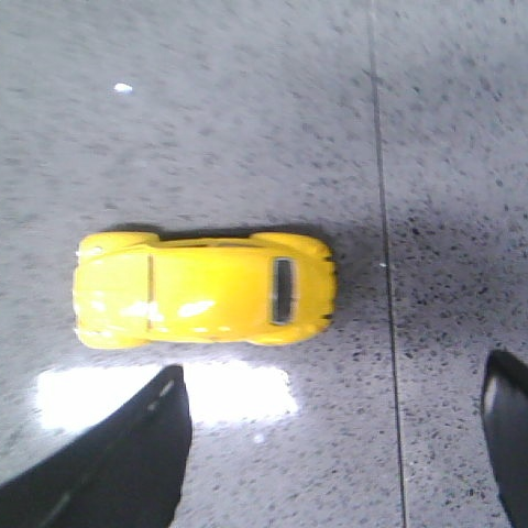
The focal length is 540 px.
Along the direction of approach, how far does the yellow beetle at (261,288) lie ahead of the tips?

It's 9.4 cm.

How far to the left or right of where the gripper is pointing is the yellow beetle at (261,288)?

Just about 3.1 cm to the left.

